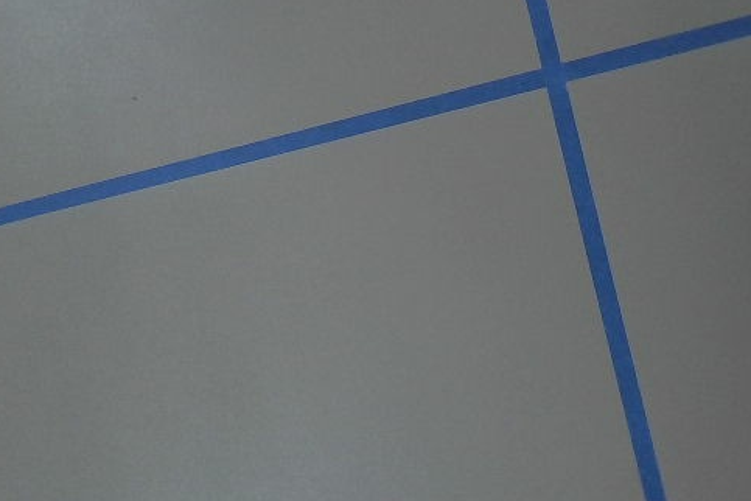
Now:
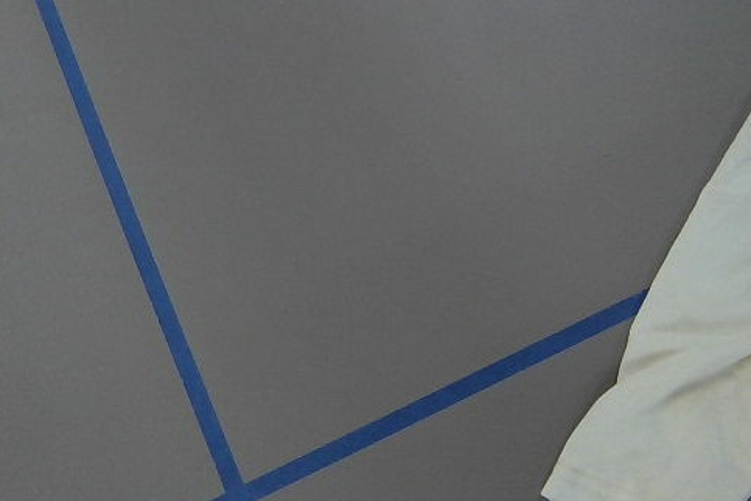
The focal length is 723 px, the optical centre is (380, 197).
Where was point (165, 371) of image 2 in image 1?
out of view
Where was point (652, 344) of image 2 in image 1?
out of view
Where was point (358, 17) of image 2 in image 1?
out of view
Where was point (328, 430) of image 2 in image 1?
[658, 26]
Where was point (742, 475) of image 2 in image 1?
out of view
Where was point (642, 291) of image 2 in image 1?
out of view
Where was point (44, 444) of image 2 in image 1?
out of view
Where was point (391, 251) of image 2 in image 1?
out of view
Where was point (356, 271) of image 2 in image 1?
out of view
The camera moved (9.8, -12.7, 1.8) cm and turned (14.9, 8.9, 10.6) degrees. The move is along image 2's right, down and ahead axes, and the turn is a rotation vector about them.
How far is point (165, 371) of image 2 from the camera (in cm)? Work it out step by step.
Same point in image 1: out of view, so can't triangulate
Estimated depth ≈ 38.1 cm
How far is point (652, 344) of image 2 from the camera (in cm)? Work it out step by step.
Same point in image 1: out of view, so can't triangulate
Estimated depth ≈ 37.4 cm
